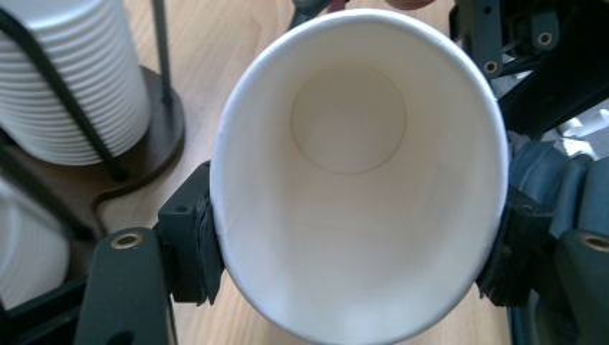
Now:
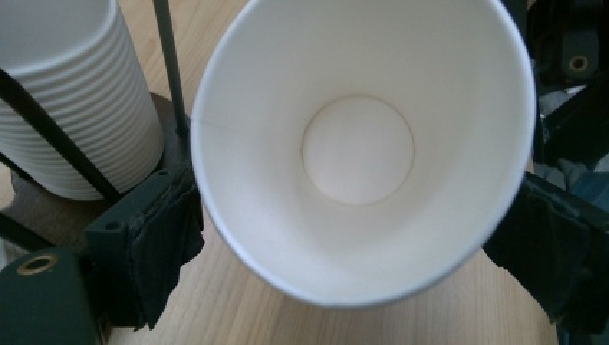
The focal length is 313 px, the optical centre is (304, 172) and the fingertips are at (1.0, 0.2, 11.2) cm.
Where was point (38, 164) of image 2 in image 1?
[32, 125]
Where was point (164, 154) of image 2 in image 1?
[152, 120]
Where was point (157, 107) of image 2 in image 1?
[144, 75]
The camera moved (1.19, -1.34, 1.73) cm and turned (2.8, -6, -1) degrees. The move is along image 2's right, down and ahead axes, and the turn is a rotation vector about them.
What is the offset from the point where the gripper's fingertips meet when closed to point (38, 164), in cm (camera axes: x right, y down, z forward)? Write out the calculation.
In image 1: (32, 125)
Lens distortion: small
With the camera's turn undone = (32, 125) rotated by (-2.8, 6, 1) degrees = (87, 140)
Disparity in x = 87 - 38 = 49 px
Pixels from centre = 87 - 304 = -217 px
Depth = (focal length · move right - pixels from centre · move ahead) / disparity = (313 · 1.19 - (-217) · 1.73) / 49 = (372.47 - (-375.41)) / 49 = 747.88 / 49 = 15.3 cm
Right of the camera ≈ -13.2 cm
Down from the camera ≈ -0.4 cm
From the fingertips = (right, down, depth) - fingertips = (-13.2, -0.4, 15.3) - (1.0, 0.2, 11.2) = (-14.2, -0.6, 4.1) cm
Would the fingertips close on that exact spot? no
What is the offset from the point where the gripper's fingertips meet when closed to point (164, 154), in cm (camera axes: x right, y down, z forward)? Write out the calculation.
In image 1: (152, 120)
Lens distortion: small
With the camera's turn undone = (152, 120) rotated by (-2.8, 6, 1) degrees = (192, 135)
Disparity in x = 192 - 164 = 28 px
Pixels from centre = 192 - 304 = -112 px
Depth = (focal length · move right - pixels from centre · move ahead) / disparity = (313 · 1.19 - (-112) · 1.73) / 28 = (372.47 - (-193.76)) / 28 = 566.23 / 28 = 20.2 cm
Right of the camera = (x - centre x) · depth / focal length = (164 - 304) · 20.2 / 313 = -9.0 cm
Down from the camera = (y - centre y) · depth / focal length = (154 - 172) · 20.2 / 313 = -1.2 cm
From the fingertips = (right, down, depth) - fingertips = (-9.0, -1.2, 20.2) - (1.0, 0.2, 11.2) = (-10.0, -1.4, 9.0) cm
Would the fingertips close on that exact spot? no
